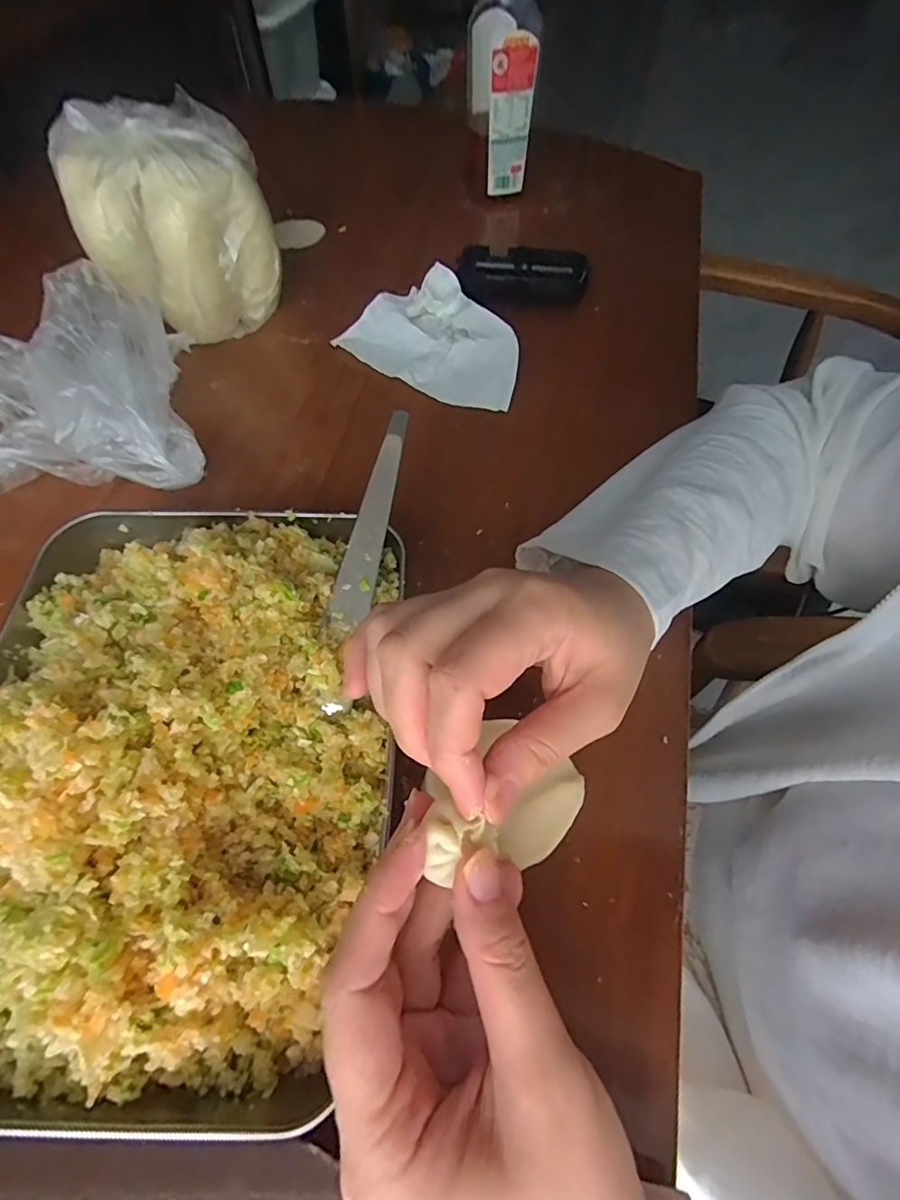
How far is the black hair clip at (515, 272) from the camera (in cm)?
46.7
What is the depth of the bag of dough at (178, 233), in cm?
40.8
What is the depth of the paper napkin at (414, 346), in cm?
41.2
